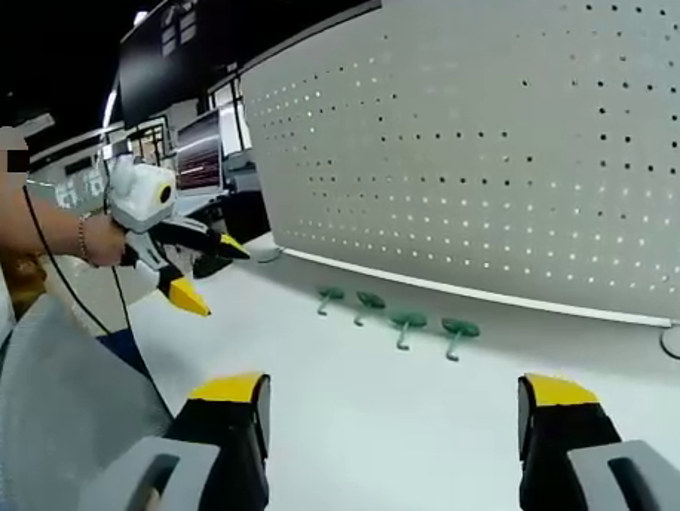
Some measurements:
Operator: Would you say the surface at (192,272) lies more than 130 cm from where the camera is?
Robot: no
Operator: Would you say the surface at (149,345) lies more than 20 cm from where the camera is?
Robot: yes
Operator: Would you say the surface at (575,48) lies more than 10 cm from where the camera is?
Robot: yes
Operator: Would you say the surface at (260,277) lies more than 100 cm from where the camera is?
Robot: no
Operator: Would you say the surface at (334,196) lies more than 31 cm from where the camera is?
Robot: yes
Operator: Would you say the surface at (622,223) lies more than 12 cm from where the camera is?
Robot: yes
